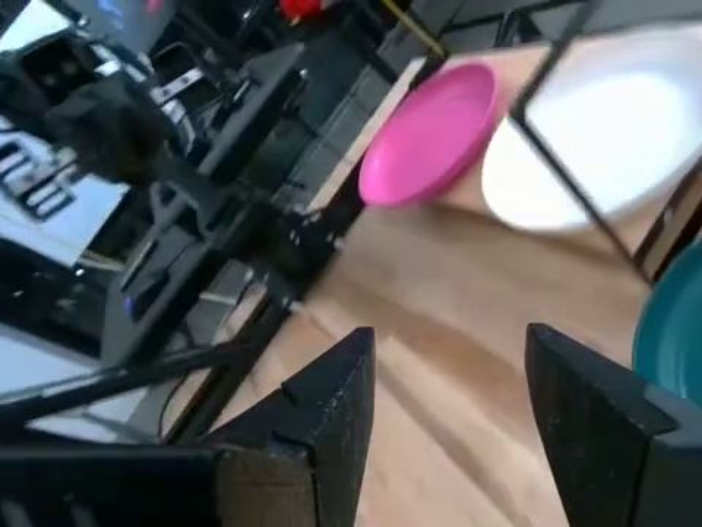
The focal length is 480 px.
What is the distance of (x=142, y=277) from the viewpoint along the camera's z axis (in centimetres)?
116.2

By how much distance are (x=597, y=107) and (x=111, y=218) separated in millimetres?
2948

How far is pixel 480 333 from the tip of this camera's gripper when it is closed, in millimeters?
315

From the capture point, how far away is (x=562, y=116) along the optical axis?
0.40m

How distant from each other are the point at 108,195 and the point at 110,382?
2.56 meters

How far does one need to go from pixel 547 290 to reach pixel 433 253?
160mm

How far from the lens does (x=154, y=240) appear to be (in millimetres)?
1295

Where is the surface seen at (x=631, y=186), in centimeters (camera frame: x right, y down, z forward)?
(19.6, -5.4, 31.0)

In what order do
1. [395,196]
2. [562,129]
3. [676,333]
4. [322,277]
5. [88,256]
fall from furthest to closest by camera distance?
[88,256], [322,277], [395,196], [562,129], [676,333]

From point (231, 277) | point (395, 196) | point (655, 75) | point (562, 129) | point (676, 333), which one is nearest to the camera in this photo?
point (676, 333)

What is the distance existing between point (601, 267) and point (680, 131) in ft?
0.36

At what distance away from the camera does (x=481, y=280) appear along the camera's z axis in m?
0.44

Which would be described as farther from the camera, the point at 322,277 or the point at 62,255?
the point at 62,255

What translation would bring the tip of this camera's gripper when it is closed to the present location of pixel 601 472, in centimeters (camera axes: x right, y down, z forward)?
(1.5, 1.3, -4.0)

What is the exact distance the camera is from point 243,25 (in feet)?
10.61

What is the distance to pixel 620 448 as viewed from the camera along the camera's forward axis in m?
0.06

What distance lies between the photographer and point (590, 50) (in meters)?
0.41

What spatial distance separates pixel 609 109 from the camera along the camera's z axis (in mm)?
363

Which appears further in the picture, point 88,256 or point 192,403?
point 88,256

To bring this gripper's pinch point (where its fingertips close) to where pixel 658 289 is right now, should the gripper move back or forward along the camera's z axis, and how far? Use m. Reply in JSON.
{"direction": "forward", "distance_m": 0.167}

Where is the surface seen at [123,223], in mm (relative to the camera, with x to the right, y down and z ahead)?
(-1306, -233, 2901)

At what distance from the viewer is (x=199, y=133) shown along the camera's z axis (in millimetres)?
992

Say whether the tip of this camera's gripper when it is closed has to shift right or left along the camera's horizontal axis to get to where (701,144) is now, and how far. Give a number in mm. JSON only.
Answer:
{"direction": "right", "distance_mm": 193}

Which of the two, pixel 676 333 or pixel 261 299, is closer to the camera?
pixel 676 333

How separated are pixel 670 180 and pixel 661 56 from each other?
0.413 feet

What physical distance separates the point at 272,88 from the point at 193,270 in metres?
0.39

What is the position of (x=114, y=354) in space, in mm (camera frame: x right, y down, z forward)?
(-477, 187, 1020)
